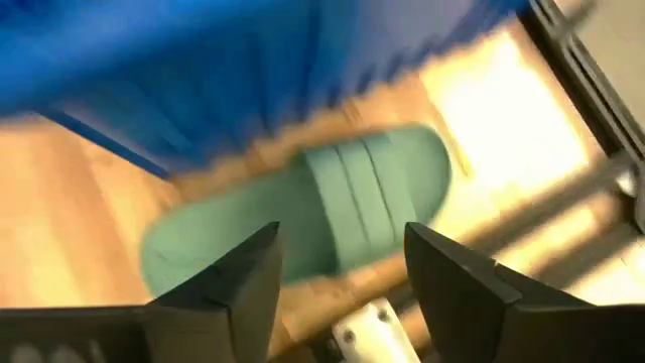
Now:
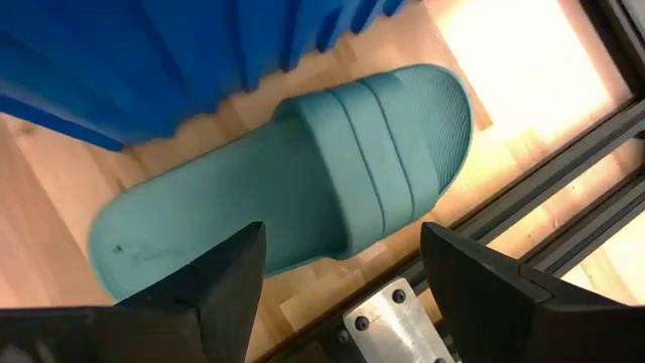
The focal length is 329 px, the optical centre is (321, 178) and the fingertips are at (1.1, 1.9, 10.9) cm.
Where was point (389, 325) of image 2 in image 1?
[373, 339]
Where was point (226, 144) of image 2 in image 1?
[249, 182]
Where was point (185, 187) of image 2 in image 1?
[215, 211]
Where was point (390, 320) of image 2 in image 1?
[374, 335]
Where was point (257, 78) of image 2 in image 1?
[277, 126]
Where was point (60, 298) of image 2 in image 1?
[114, 295]
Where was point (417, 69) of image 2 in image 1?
[409, 132]
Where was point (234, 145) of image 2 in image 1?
[255, 183]
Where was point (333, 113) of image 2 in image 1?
[332, 163]
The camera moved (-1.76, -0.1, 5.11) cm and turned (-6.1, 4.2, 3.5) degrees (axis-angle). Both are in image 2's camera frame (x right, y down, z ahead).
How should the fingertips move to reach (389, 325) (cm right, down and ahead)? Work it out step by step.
Match in image 1: (373, 339)
Lens distortion: small
Without the rotation = (373, 339) rotated by (6.1, -4.2, -3.5) degrees = (355, 294)
Shift in x = 355 - 389 = -34 px
Pixels from centre = 355 - 321 = 34 px
Depth = (focal length * move right - pixels from centre * move ahead) / shift = (329 * (-1.76) - 34 * 5.11) / (-34) = (-579.04 - 173.74) / (-34) = -752.78 / (-34) = 22.1 cm
Right of the camera = (x - centre x) * depth / focal length = (389 - 321) * 22.1 / 329 = 4.6 cm
Down from the camera = (y - centre y) * depth / focal length = (325 - 178) * 22.1 / 329 = 9.9 cm
Offset = (right, down, depth) - fingertips = (4.6, 9.9, 22.1) - (1.1, 1.9, 10.9) = (3.5, 8.0, 11.2) cm
Would closing now pinch that exact spot? no
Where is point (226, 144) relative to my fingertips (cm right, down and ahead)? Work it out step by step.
Match in image 1: (249, 182)
Lens distortion: small
Without the rotation = (249, 182) rotated by (6.1, -4.2, -3.5) degrees = (222, 152)
Shift in y = 152 - 144 = 8 px, too small to triangulate
Depth by eye: about 21.6 cm
Right of the camera = (x - centre x) * depth / focal length = (226 - 321) * 21.6 / 329 = -6.2 cm
Down from the camera = (y - centre y) * depth / focal length = (144 - 178) * 21.6 / 329 = -2.2 cm
Offset = (right, down, depth) - fingertips = (-6.2, -2.2, 21.6) - (1.1, 1.9, 10.9) = (-7.3, -4.1, 10.7) cm
Would closing now pinch that exact spot? no
